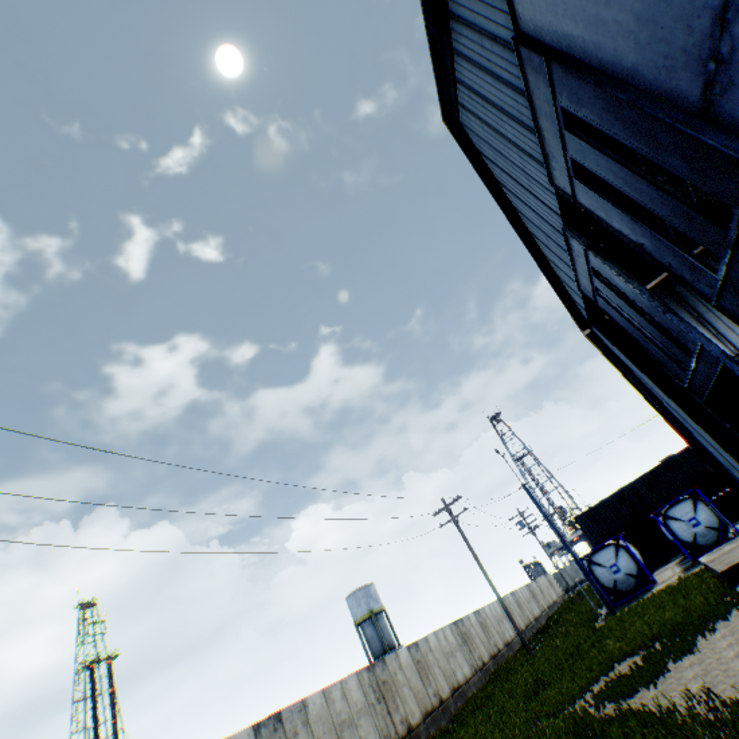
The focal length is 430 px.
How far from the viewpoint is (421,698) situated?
2105 centimetres

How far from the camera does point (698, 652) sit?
11.0 metres

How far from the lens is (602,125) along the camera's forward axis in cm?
810

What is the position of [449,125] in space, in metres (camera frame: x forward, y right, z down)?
(16.57, 3.16, -9.62)

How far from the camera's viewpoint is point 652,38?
5885 millimetres

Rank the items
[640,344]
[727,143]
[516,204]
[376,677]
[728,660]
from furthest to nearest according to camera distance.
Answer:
[376,677], [516,204], [640,344], [728,660], [727,143]

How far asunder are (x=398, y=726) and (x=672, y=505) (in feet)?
63.7

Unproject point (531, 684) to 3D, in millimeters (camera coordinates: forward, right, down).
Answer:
(16677, 6214, 11982)

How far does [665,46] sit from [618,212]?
4723mm

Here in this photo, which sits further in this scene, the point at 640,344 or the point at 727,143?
the point at 640,344

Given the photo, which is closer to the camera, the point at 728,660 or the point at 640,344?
the point at 728,660

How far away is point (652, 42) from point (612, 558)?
27.9 meters

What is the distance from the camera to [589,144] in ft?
29.6

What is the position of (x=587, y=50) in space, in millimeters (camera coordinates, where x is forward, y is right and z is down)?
(7190, 3766, -5507)

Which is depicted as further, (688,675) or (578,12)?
(688,675)

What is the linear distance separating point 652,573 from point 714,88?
111 ft

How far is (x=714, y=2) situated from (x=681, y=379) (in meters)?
13.1

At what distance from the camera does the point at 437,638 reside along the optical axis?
2557cm

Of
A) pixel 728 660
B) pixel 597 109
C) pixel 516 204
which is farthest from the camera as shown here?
pixel 516 204

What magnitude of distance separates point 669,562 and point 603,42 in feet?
115

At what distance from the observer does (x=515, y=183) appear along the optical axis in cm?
1568

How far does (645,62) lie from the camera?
630 centimetres

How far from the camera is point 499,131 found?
13.3 m
